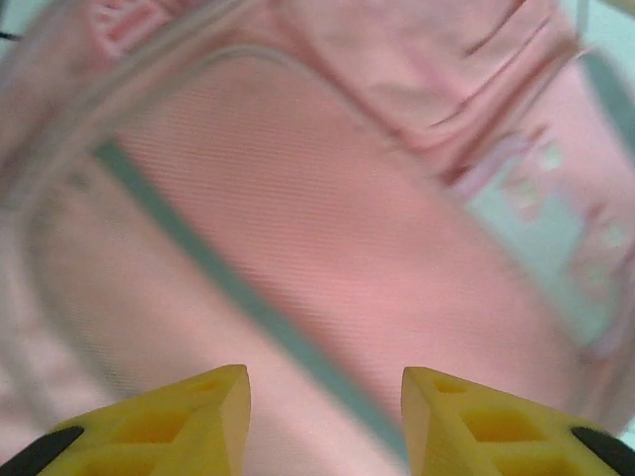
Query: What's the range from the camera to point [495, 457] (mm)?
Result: Maybe 57 millimetres.
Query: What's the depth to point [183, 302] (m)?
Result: Roughly 0.214 metres.
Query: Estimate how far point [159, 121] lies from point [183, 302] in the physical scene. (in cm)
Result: roughly 10.0 centimetres
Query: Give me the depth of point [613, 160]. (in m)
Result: Around 0.342 metres.
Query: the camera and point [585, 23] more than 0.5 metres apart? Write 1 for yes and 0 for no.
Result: 0
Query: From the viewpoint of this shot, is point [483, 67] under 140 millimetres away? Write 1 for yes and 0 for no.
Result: 0
